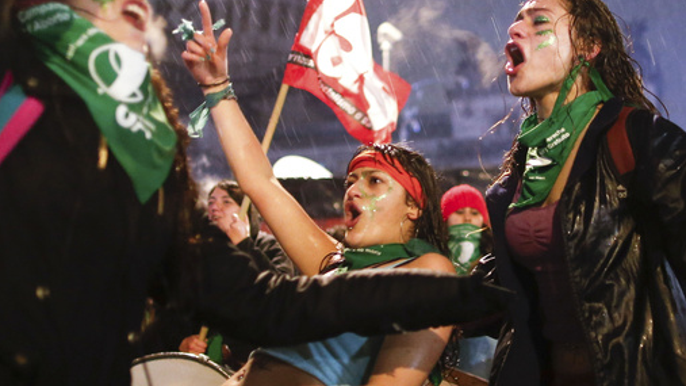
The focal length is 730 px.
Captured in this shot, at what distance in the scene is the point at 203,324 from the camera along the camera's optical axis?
187 cm

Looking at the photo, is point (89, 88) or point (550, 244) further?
point (550, 244)

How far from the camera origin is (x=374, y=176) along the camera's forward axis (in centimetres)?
321

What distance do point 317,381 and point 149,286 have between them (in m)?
0.82

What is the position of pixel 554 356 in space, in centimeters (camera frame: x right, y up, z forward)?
(73, -56, 247)

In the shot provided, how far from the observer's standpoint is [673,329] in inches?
86.2

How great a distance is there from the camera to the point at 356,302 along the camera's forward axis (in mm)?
1723

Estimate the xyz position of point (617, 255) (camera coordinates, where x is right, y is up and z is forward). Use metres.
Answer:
(0.90, -0.21, 2.31)

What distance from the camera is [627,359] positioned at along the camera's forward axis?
7.21 ft

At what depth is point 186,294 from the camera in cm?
181

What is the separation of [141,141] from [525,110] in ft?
7.49

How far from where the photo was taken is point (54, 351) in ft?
4.65

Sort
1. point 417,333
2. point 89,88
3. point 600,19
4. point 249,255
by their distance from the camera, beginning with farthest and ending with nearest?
point 600,19
point 417,333
point 249,255
point 89,88

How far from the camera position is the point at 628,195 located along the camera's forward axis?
233 centimetres

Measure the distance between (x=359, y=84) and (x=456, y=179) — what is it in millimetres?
17619

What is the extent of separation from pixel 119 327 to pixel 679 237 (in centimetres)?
156

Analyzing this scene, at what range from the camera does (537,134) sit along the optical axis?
2.69 meters

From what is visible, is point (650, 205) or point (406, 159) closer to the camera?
point (650, 205)

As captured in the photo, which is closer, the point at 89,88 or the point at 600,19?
the point at 89,88

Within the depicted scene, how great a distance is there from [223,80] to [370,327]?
58.0 inches

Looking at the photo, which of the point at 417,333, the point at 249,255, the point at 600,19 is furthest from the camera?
the point at 600,19

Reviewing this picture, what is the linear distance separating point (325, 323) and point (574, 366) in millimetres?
1066

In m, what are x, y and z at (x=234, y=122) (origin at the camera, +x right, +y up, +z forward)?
(-0.42, 0.28, 2.91)
